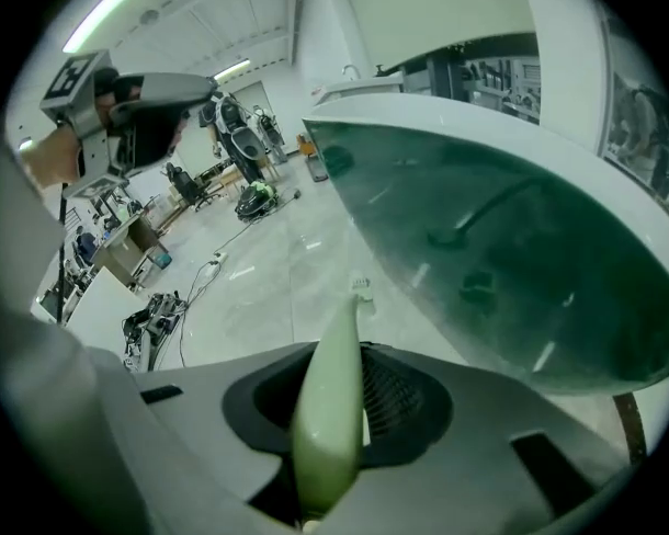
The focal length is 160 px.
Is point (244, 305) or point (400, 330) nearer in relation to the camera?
point (400, 330)

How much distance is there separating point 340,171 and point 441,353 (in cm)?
61.7

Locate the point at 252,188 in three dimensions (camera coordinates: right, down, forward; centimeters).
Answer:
(-78.1, -74.9, 139.2)

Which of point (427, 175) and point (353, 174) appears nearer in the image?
point (427, 175)

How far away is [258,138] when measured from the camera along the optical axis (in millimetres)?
1686

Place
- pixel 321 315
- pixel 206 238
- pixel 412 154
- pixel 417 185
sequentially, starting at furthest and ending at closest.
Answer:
pixel 206 238 > pixel 321 315 > pixel 417 185 > pixel 412 154

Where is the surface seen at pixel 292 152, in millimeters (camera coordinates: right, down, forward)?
(-1321, -3518, 4397)

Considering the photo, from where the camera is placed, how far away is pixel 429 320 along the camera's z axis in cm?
49.3

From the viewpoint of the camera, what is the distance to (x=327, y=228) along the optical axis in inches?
40.25

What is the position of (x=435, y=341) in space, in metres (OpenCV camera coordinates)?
(0.312, 0.233, 0.444)

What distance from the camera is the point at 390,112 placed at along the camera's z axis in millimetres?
603

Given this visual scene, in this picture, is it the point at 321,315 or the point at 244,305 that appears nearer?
the point at 321,315

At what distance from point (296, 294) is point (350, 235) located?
439 millimetres

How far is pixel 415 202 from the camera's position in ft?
0.784

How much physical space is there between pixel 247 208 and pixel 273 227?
424 mm

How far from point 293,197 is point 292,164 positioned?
6.856 ft

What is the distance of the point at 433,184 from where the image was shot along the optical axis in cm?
18.1

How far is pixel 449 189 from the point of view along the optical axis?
16.3 cm

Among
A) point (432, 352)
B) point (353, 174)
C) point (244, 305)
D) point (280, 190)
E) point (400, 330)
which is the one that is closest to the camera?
point (353, 174)

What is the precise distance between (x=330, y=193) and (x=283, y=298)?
1066 mm

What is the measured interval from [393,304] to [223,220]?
2.171 meters

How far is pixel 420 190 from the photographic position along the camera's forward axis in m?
0.210

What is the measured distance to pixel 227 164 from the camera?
4.404 m
